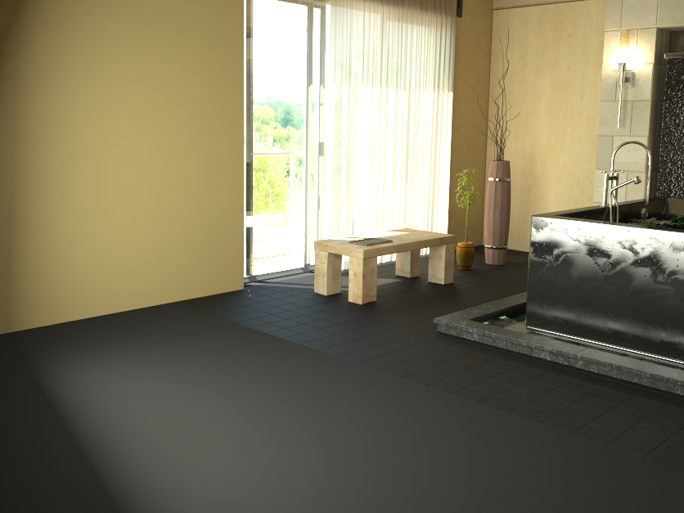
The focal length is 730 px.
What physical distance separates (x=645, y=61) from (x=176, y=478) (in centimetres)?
536

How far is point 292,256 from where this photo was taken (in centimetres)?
620

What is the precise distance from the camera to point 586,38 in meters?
6.85

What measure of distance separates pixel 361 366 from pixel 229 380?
71 centimetres

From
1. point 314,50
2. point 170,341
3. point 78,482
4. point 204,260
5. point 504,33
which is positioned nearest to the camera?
point 78,482

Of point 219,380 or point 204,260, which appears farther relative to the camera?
point 204,260

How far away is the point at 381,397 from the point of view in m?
3.48

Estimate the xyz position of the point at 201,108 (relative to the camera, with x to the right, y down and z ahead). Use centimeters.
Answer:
(-100, -106, 514)

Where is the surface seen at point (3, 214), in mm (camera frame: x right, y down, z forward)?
(-1989, -246, 4272)

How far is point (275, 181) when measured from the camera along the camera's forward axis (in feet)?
19.5

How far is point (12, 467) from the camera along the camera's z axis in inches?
108

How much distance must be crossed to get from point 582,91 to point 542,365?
3882mm

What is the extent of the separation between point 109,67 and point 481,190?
4.43 m

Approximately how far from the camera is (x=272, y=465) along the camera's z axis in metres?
2.78

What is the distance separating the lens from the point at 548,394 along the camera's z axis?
355cm

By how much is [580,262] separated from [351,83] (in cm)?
274

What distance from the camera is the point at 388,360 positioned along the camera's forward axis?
158 inches

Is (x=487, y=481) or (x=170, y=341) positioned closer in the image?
(x=487, y=481)

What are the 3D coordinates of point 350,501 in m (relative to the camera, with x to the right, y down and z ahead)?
(0.03, 0.84, 2.53)

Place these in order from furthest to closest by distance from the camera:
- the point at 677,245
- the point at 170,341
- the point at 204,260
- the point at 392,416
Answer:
the point at 204,260
the point at 170,341
the point at 677,245
the point at 392,416

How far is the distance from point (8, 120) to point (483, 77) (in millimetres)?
4917

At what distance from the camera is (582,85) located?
6.93 meters

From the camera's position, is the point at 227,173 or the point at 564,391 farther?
the point at 227,173
